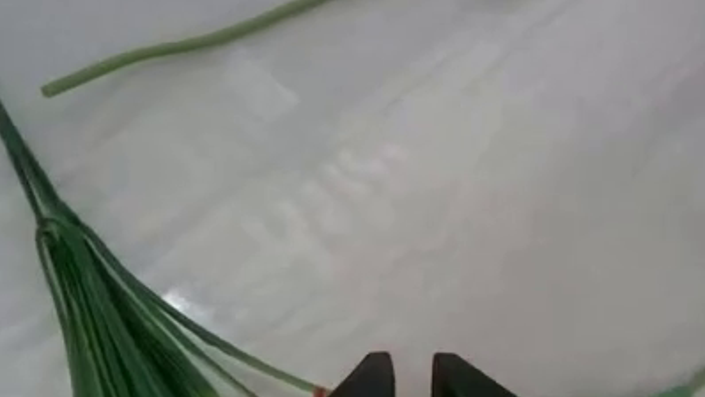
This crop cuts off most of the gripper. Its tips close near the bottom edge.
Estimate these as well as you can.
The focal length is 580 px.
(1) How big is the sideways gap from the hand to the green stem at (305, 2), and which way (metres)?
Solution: 0.037 meters left
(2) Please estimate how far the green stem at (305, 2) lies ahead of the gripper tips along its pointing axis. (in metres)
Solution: 0.209 meters
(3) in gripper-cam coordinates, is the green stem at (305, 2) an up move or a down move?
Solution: Up
